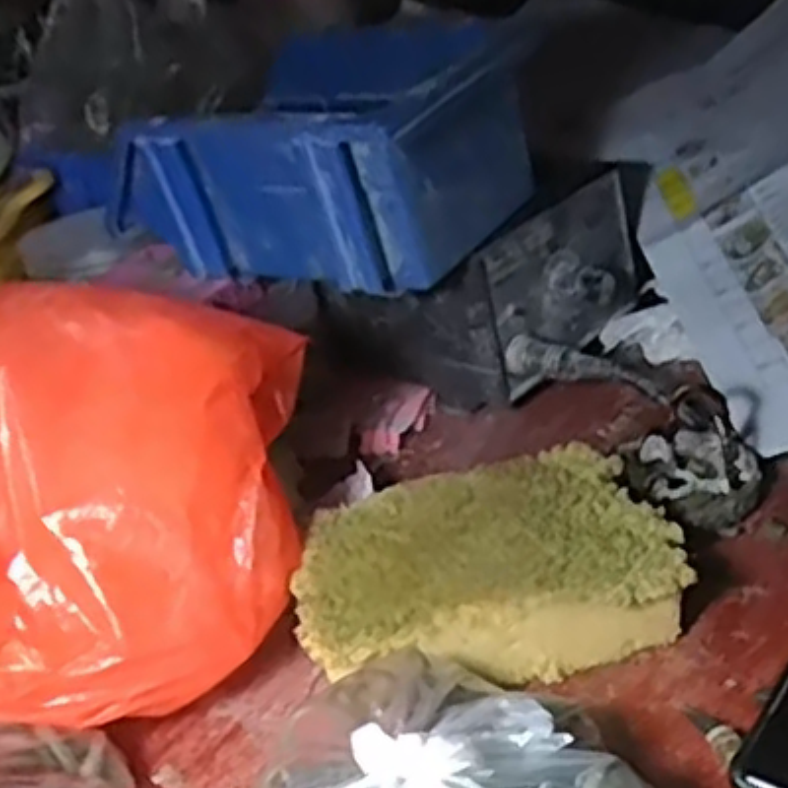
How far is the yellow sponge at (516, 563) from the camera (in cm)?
42.3
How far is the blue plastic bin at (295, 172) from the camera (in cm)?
50.4
